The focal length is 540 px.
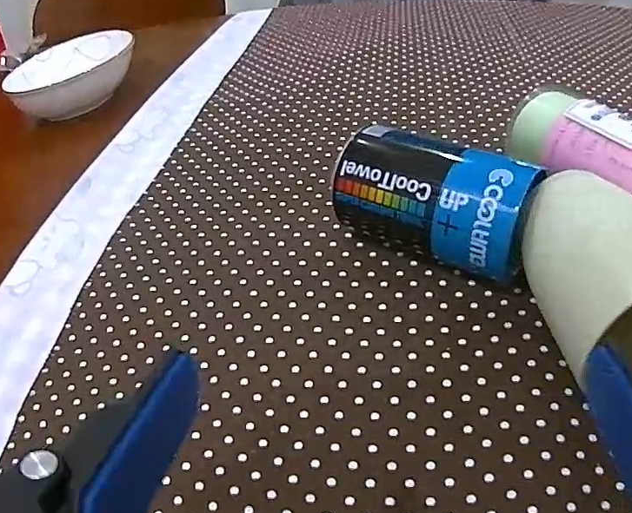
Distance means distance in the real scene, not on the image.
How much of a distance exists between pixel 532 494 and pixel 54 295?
29.9 cm

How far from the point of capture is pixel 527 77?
48.0 cm

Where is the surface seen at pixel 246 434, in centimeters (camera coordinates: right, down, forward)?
(-3.4, 8.2, 23.8)

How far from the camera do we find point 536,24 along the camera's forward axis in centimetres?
59.7

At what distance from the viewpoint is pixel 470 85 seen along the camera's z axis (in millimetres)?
475

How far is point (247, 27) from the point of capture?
68.9cm

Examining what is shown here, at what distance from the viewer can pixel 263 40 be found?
639 mm

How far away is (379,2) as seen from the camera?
2.344ft

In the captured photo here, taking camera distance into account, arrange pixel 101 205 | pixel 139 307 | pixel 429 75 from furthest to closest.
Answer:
pixel 429 75 → pixel 101 205 → pixel 139 307

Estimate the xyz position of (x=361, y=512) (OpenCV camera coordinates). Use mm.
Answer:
(15, 105, 200)

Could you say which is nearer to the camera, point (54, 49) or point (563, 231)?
point (563, 231)

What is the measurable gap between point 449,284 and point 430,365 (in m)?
0.057

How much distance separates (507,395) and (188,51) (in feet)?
1.945

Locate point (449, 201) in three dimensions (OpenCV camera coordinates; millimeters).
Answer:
(66, -27, 260)

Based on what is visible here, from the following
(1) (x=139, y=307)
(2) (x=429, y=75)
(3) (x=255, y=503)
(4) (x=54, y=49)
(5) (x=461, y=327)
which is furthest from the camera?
(4) (x=54, y=49)

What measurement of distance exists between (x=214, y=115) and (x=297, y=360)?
11.81 inches

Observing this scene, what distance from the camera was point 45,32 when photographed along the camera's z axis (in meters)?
0.947

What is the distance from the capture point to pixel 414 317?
0.277 m

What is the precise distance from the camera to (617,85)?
45.2cm

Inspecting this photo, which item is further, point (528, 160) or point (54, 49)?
point (54, 49)

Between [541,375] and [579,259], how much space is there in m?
0.062

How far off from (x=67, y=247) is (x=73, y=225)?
2.8 centimetres

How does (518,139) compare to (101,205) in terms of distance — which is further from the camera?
(101,205)
